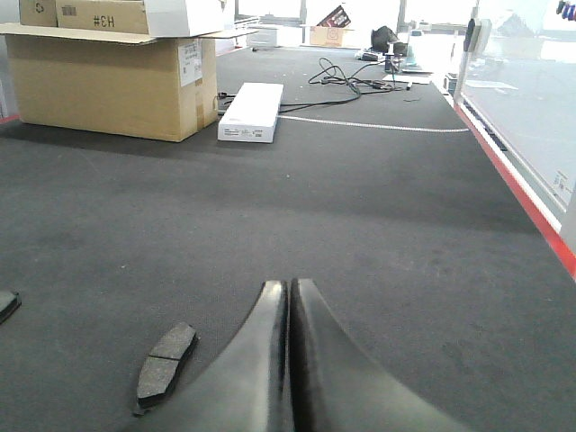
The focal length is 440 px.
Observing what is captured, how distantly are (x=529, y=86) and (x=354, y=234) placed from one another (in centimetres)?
63.7

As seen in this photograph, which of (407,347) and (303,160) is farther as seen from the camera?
(303,160)

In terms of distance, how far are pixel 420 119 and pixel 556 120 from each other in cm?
58.2

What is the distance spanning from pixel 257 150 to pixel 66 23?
1.811 feet

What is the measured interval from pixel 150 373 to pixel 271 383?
39.5cm

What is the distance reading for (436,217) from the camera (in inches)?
30.86

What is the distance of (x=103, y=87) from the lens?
3.550 ft

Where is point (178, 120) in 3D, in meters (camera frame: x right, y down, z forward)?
(-0.262, -0.196, 1.075)

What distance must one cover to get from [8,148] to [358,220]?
2.647 ft

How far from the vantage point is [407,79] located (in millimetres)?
2171

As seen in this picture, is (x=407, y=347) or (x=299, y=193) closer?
(x=407, y=347)

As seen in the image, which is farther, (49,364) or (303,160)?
(303,160)

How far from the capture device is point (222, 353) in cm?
8.6

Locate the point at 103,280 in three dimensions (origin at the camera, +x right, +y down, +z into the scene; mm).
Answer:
(-235, 101, 572)

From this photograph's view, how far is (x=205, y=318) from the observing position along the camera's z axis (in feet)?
1.688

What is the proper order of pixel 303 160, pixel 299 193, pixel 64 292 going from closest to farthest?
1. pixel 64 292
2. pixel 299 193
3. pixel 303 160

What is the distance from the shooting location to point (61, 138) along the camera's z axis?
1093 millimetres

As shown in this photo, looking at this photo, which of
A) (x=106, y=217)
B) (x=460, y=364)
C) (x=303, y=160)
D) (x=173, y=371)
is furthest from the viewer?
(x=303, y=160)

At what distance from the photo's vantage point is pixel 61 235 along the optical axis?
67.0cm

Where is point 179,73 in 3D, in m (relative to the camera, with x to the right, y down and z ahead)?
(-0.251, -0.299, 1.039)

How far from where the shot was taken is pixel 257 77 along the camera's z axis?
6.952 ft

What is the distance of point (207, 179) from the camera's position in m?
0.896

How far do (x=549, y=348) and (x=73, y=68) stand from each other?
1108 mm
